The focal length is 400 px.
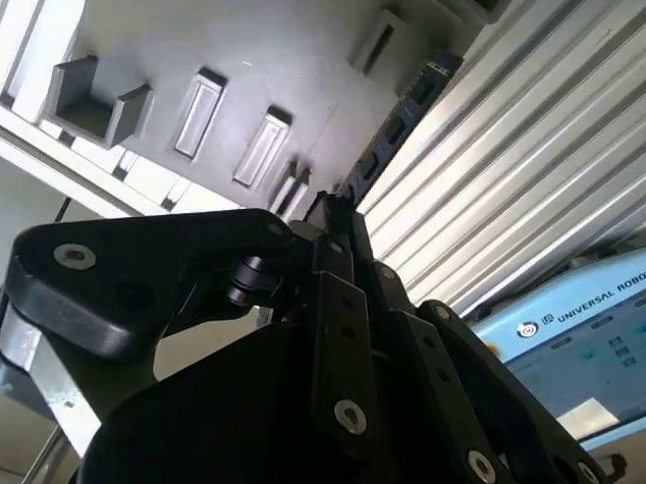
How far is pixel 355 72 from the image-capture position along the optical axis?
0.818ft

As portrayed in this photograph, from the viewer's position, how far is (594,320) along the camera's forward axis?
331 millimetres

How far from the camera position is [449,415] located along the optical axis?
0.233 feet

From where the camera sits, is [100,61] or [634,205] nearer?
[100,61]

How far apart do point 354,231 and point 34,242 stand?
0.321ft

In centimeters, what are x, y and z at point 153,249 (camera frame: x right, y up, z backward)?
(-3.5, -0.1, -8.3)

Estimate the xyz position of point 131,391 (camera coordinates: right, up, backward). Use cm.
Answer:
(-3.1, -2.5, -6.6)

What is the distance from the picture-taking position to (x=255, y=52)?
24.3 centimetres

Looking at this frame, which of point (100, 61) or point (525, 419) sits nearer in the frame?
point (525, 419)

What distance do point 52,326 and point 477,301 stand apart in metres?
0.34

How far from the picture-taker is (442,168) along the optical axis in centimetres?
28.9

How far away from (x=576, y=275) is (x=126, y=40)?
35.0 centimetres

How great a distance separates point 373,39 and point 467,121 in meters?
0.09

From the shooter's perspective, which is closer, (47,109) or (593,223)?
(47,109)

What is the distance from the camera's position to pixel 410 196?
30.1 centimetres

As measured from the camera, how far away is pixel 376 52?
0.782 ft

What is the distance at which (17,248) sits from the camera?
6.7 centimetres

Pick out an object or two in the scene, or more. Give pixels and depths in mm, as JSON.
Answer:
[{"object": "tray", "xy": [303, 47], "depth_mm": 242}, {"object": "blue teach pendant", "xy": [578, 323], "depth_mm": 325}, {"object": "ram", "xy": [400, 113], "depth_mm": 143}]
